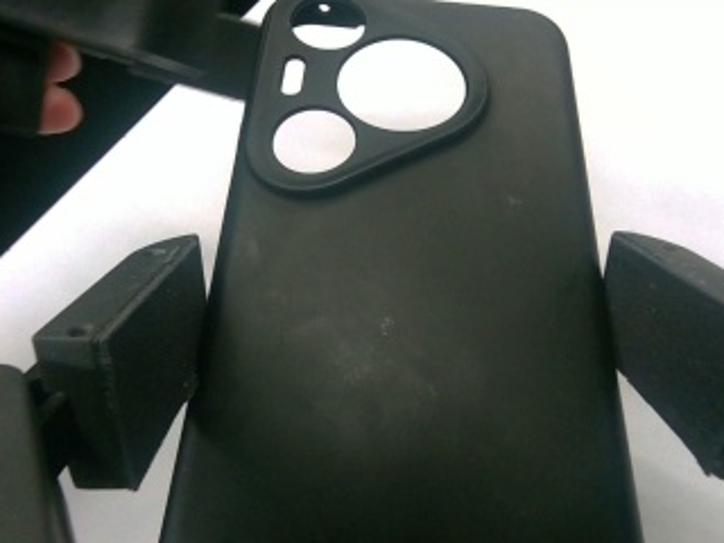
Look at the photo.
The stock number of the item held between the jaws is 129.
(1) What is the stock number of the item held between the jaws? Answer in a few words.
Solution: Stock number 129
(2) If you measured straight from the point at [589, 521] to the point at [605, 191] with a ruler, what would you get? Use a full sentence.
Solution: The point at [605, 191] lies at a distance from the point at [589, 521] of about 0.15 m.
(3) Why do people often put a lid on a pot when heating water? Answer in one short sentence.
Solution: A lid keeps the heat in, so the water boils sooner.
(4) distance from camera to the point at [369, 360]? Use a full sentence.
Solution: The distance from the camera to the point at [369, 360] is 0.08 m.
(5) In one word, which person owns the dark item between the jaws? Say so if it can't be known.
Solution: Unknown
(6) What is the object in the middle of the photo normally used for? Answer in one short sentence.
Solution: It is used to protect a phone from scratches and drops.
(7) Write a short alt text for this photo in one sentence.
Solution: A black phone case with camera cutouts sits between two dark gripper jaws above a white surface.
